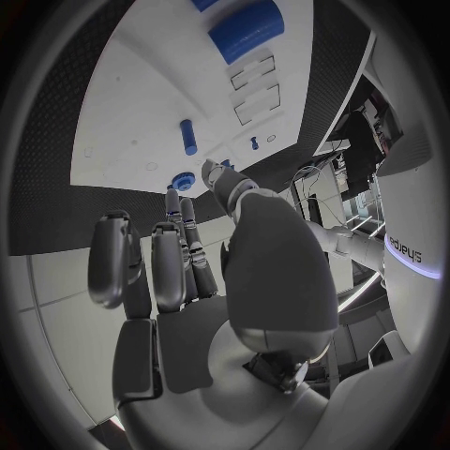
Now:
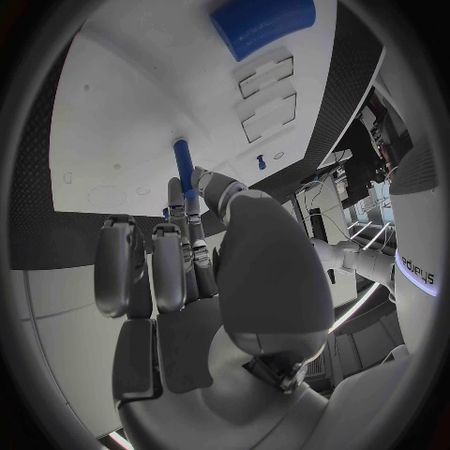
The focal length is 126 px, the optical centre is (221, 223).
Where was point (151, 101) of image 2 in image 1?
[164, 92]
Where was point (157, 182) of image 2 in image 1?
[165, 158]
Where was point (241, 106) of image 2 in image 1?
[233, 96]
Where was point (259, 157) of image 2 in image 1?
[252, 138]
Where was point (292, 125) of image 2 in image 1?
[281, 111]
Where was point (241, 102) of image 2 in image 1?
[233, 93]
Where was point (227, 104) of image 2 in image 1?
[222, 94]
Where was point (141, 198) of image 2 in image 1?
[149, 173]
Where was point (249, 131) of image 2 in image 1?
[241, 116]
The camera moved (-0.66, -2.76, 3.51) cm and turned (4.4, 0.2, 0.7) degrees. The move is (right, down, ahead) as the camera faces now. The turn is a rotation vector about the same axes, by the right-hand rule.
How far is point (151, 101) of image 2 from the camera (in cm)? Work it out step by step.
In image 1: (164, 92)
Lens distortion: too large to triangulate
Estimated depth ≈ 7.8 cm
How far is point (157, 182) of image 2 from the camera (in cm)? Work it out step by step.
In image 1: (165, 158)
Lens distortion: too large to triangulate
Estimated depth ≈ 18.4 cm
